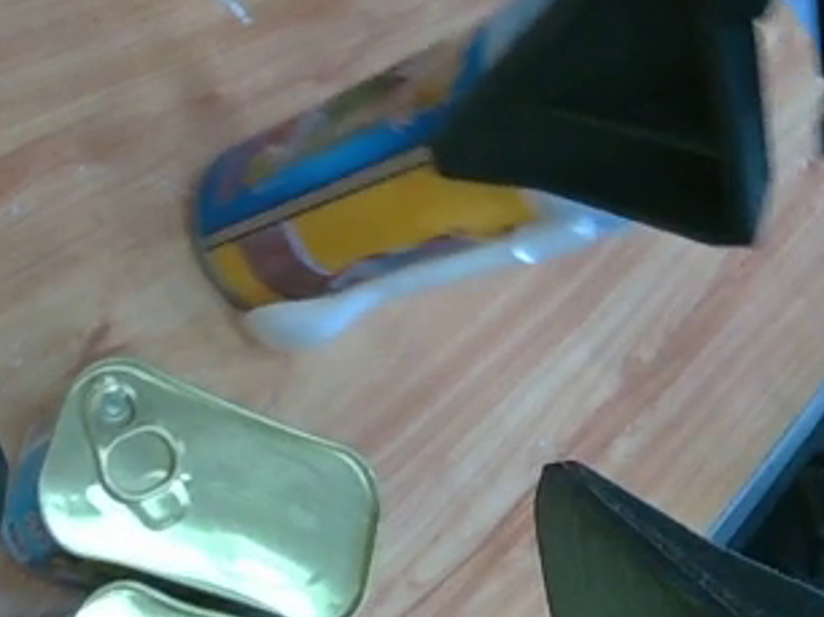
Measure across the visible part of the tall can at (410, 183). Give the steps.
Actual size ≈ 6.1 cm
Endpoints: (361, 84), (458, 279)
Size in pixels = √((458 − 361)² + (279 − 84)²) = 218 px
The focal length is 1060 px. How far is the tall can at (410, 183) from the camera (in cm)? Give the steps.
Depth = focal length × actual size / size in pixels = 1060 × 6.1 / 218 = 29.7 cm
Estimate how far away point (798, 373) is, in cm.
51.9
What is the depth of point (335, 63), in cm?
42.9
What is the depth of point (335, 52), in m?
0.431
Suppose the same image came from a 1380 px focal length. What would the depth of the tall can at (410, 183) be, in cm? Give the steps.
Depth = focal length × actual size / size in pixels = 1380 × 6.1 / 218 = 38.6 cm
